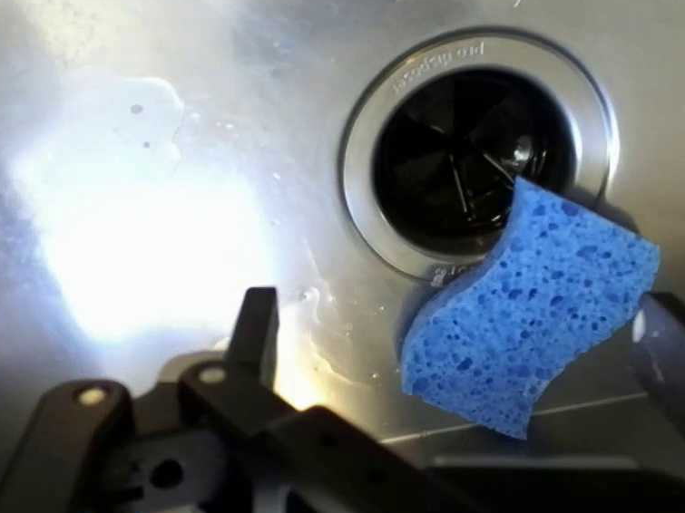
Prompt: What's the as-the-crow-flies distance from the drain located at (478, 153) to the blue sponge located at (533, 307)?
(A) 16.2 centimetres
(B) 11.4 centimetres
(C) 5.6 centimetres
(D) 8.0 centimetres
Response: D

Prompt: Estimate how far from the lens the blue sponge located at (533, 307) is.
(A) 29.7 centimetres
(B) 55.7 centimetres
Response: A

Prompt: As seen in the photo, which lies farther from the camera: the spot at pixel (387, 377) or the spot at pixel (165, 177)?
(A) the spot at pixel (165, 177)
(B) the spot at pixel (387, 377)
Response: B

Prompt: Find the distance between the drain located at (478, 153) and the camera.
(A) 32.4 centimetres
(B) 19.1 centimetres
Response: A

Prompt: Which one is more distant from the lens: the spot at pixel (186, 277) or the spot at pixel (343, 471)?
(A) the spot at pixel (186, 277)
(B) the spot at pixel (343, 471)
Response: A

Prompt: How much distance separates the camera from the spot at pixel (577, 412)?
(A) 34.3 centimetres
(B) 91.7 centimetres
(C) 56.1 centimetres
Response: A

Prompt: Estimate, in the real 3D scene, the distance from the spot at pixel (186, 277) to the spot at pixel (387, 377).
(A) 4.0 centimetres
(B) 2.4 centimetres
(C) 11.2 centimetres
(D) 6.7 centimetres
Response: C

